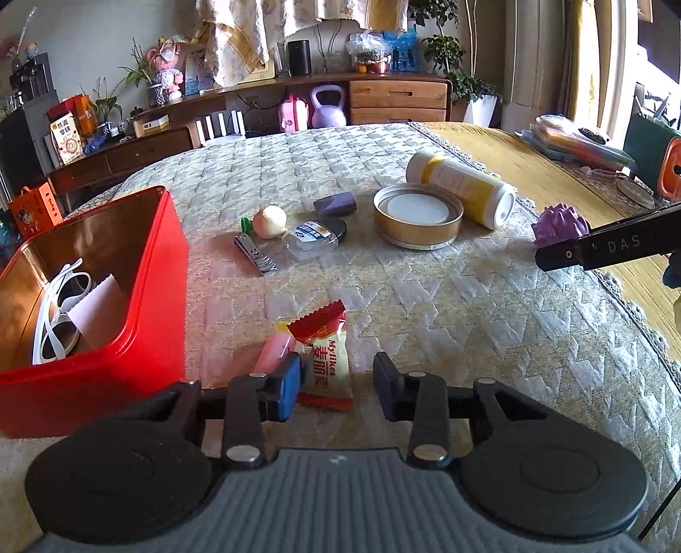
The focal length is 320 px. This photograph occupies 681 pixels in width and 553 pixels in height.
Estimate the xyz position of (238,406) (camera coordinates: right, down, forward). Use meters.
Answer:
(-0.027, 0.033, 0.080)

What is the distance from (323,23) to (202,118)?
872 millimetres

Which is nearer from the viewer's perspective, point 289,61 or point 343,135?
point 343,135

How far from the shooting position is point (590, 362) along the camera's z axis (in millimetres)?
154

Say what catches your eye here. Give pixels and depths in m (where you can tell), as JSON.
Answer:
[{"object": "small pink tube", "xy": [274, 355]}, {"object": "black cap", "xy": [336, 227], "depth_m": 0.255}, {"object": "white card", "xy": [100, 304], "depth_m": 0.165}, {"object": "open red metal box", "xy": [144, 306], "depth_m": 0.139}, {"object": "small purple block", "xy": [336, 203], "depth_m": 0.283}, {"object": "little cream ball", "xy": [269, 221], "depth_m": 0.254}]

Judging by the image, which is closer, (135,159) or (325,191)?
(325,191)

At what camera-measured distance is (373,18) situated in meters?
1.24

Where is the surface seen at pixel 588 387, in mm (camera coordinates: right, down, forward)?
(153, 63, 141)

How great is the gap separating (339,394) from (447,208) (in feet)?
0.60

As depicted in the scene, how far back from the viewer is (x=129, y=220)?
24.1cm

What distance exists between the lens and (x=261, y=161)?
0.41m

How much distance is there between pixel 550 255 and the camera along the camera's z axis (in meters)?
0.18

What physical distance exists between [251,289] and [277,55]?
1.75 meters

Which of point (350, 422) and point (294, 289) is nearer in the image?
point (350, 422)

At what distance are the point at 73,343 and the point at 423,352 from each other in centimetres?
24.5

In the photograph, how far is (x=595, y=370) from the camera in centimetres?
14.9

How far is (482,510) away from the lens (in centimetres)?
4.1

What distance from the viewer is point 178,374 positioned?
0.16 m
